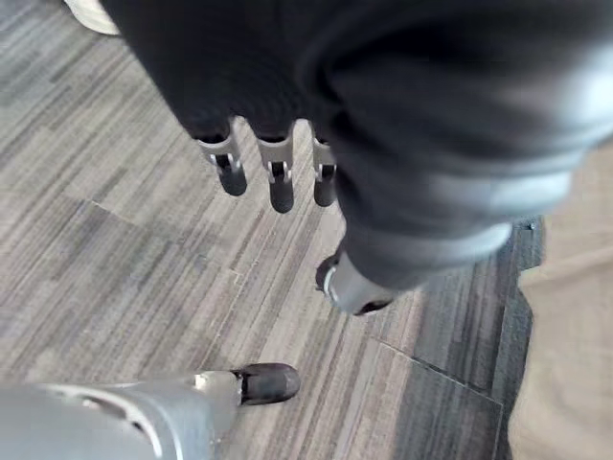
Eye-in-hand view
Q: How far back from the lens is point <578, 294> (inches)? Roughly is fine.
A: ~16 in
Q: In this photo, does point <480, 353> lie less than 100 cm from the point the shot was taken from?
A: yes
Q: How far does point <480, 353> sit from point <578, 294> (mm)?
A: ~299 mm
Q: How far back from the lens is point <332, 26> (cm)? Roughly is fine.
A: ~4 cm
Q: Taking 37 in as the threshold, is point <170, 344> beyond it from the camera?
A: no
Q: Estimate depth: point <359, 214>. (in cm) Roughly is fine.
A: ~7 cm
